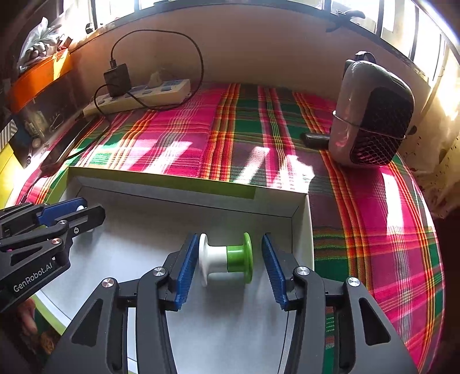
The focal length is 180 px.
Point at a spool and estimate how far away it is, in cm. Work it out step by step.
Pixel: (230, 259)
Edges: (198, 259), (252, 258)
Apparent span = sqrt((252 - 198)^2 + (259 - 258)^2) = 54 px
True span ≈ 3.1 cm
Distance from the camera = focal length * true span / apparent span = 180 * 3.1 / 54 = 10.3 cm
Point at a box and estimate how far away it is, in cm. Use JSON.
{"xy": [230, 326], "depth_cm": 9.4}
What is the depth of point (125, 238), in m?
0.13
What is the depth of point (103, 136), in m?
0.23
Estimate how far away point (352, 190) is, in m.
0.17
